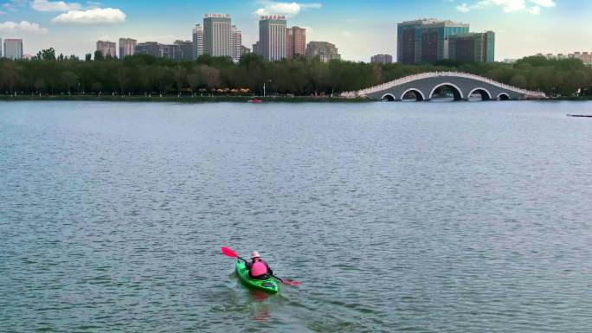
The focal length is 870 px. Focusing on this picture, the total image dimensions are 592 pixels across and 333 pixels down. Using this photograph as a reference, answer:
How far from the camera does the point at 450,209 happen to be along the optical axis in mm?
28688

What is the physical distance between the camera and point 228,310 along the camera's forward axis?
17719mm

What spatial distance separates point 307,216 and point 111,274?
337 inches

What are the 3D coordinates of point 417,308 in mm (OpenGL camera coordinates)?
(2478, -2892, -17688)

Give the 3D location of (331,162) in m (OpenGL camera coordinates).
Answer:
(1.79, 0.22, -43.16)

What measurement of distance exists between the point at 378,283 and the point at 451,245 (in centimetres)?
448

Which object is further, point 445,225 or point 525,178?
point 525,178

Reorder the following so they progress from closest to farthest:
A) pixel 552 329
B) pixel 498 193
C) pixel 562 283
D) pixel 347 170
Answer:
pixel 552 329, pixel 562 283, pixel 498 193, pixel 347 170

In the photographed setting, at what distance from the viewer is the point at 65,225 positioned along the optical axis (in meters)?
25.5

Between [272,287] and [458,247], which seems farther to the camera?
[458,247]

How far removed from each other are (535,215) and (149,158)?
22938 mm

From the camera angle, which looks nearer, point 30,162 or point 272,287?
point 272,287

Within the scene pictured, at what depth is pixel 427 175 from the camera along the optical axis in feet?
125

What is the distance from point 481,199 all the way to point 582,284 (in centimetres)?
1164

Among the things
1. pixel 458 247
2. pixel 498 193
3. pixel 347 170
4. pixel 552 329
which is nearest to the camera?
pixel 552 329

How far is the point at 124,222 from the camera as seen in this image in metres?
26.0

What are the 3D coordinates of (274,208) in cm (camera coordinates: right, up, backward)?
(-70, -138, -2873)

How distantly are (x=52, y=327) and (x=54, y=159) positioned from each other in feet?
95.4

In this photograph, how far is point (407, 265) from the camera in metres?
20.9

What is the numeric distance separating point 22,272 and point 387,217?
11512mm

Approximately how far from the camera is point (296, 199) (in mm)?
30609

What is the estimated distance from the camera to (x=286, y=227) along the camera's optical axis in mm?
25422

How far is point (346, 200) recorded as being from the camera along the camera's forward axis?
30.4 metres
